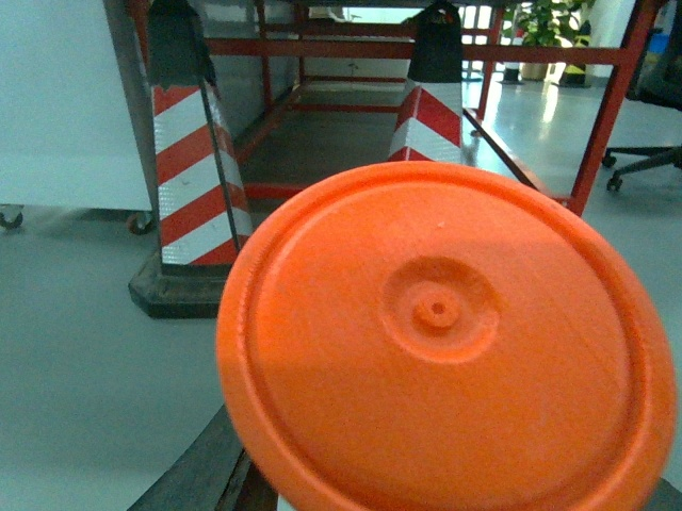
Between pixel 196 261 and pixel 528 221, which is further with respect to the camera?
pixel 196 261

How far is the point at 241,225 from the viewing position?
1.057m

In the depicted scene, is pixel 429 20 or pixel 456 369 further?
pixel 429 20

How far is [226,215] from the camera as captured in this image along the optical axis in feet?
3.259

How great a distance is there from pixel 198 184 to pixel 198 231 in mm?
112

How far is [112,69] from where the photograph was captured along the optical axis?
1.081m

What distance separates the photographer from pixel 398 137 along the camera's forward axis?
3.313 feet

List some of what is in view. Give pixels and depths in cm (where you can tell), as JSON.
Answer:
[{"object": "capacitor", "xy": [448, 342], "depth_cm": 7.4}, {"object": "white wheeled cabinet", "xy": [59, 105]}]

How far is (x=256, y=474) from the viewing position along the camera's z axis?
73mm

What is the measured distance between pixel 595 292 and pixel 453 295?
0.87 inches

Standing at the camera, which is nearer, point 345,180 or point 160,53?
point 345,180

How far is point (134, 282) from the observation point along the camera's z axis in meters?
1.050

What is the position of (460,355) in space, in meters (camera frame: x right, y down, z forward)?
(0.019, 0.015, 0.074)

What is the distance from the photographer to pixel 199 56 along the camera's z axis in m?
0.872

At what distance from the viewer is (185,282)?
1036 mm

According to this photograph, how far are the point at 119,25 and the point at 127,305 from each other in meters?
0.702

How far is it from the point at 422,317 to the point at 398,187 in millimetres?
23

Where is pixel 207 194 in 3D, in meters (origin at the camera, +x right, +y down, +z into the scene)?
(-0.320, -0.161, 0.967)
